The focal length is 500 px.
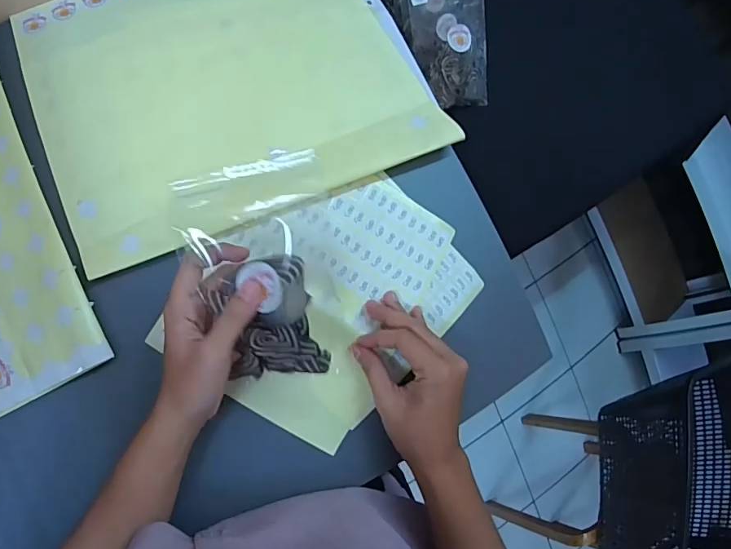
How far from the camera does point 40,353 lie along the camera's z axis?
0.30 m

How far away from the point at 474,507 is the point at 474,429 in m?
1.08

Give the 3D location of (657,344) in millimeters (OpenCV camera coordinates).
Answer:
(989, 247, 1468)

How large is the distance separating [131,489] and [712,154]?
4.631 ft

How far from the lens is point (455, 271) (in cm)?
42.1

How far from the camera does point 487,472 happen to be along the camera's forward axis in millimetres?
1386

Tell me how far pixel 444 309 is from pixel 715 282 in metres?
1.64

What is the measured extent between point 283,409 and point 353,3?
1.221ft

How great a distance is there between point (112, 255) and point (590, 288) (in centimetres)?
157.1

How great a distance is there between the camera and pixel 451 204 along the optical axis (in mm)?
431

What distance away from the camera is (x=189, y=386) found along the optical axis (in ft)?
0.94

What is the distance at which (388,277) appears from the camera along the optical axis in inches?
15.87

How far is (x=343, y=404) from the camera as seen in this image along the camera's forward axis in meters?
0.38

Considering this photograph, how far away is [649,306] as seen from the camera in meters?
1.47

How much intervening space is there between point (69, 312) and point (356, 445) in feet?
0.78

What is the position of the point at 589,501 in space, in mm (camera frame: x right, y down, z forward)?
(785, 767, 1458)

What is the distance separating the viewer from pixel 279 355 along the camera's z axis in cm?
31.0

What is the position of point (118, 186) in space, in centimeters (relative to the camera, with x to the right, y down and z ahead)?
(-18.5, -6.5, 34.0)
